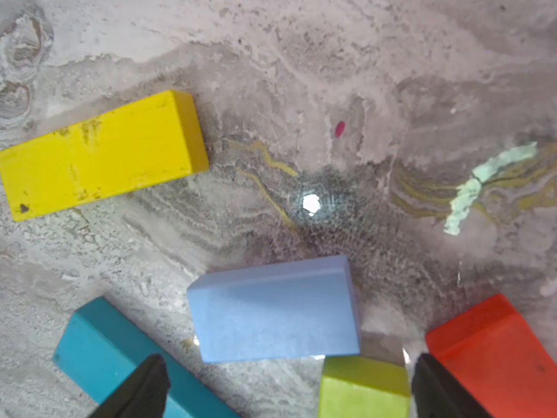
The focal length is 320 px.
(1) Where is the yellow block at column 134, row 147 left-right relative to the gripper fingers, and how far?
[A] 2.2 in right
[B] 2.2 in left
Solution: B
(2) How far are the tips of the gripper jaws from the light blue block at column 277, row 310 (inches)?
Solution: 0.8 in
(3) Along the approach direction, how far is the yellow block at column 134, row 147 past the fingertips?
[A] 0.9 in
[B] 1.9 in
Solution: B
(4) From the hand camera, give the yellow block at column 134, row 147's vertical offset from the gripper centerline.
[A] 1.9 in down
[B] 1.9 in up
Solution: B
